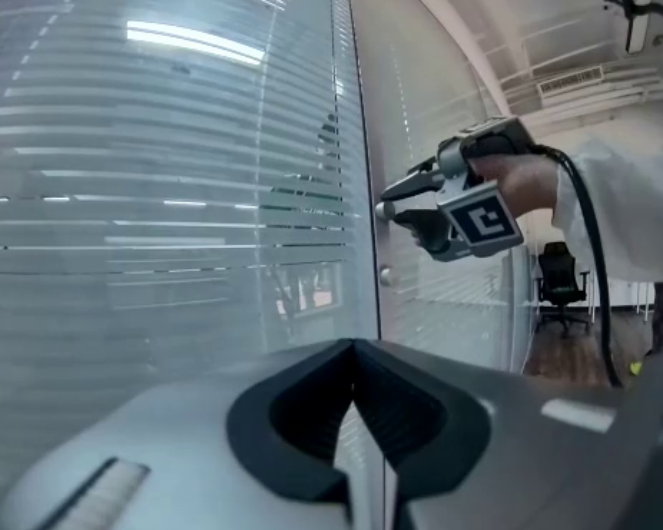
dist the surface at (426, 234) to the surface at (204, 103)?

Approximately 11.1 inches.

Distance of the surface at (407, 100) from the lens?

Approximately 13.5 inches.

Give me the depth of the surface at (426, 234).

Approximately 9.9 inches.

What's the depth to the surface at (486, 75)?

Approximately 38.1 inches.

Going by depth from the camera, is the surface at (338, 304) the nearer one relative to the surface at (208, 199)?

No.

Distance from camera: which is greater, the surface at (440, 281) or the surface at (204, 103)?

The surface at (440, 281).

